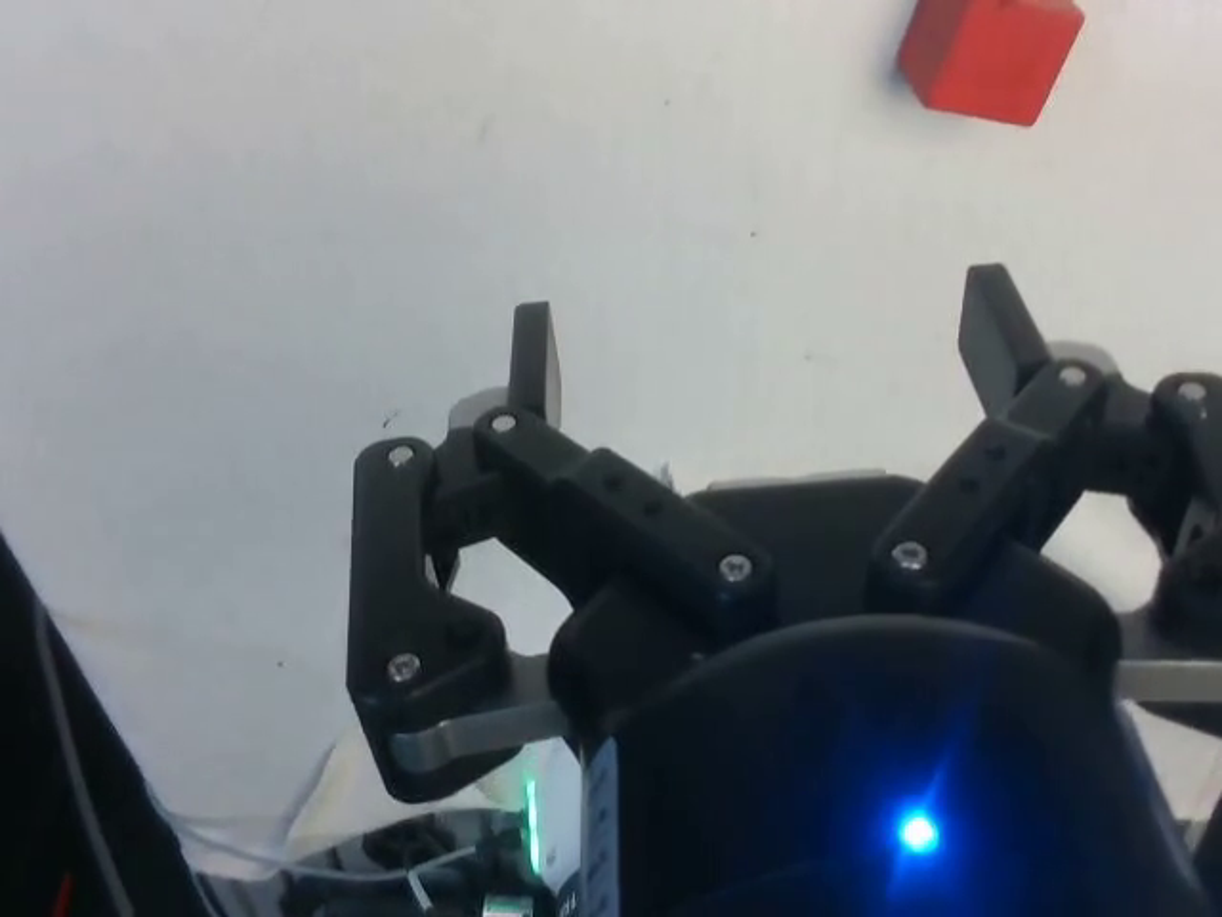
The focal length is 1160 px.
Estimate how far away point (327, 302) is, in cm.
57.8
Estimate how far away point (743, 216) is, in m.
0.57
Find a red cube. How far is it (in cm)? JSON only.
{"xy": [991, 56], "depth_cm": 47.5}
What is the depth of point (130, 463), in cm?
63.6
